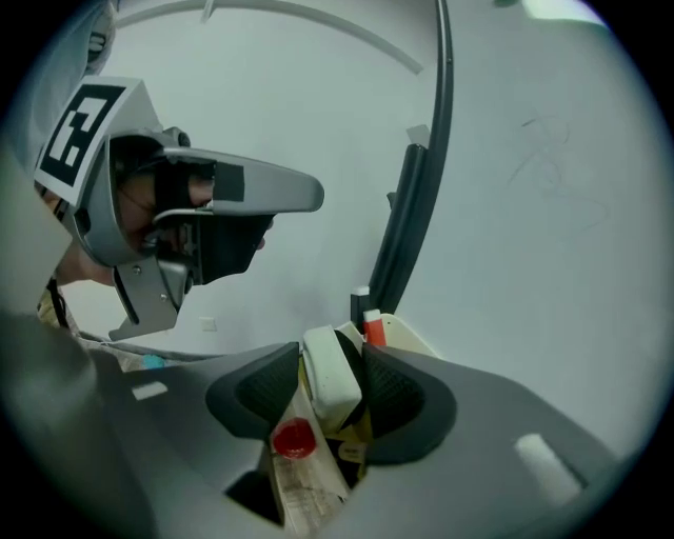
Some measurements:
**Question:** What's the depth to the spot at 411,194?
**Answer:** ~5.1 in

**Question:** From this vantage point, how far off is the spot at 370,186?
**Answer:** ~29.0 in

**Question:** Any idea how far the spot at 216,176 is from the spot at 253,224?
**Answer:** ~2.3 in

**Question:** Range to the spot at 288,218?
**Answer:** ~26.0 in

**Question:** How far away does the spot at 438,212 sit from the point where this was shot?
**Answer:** ~4.5 in

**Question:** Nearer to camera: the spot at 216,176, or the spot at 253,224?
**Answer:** the spot at 216,176

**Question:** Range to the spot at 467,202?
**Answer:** ~3.7 in

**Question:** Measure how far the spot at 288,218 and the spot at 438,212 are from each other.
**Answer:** ~25.4 in

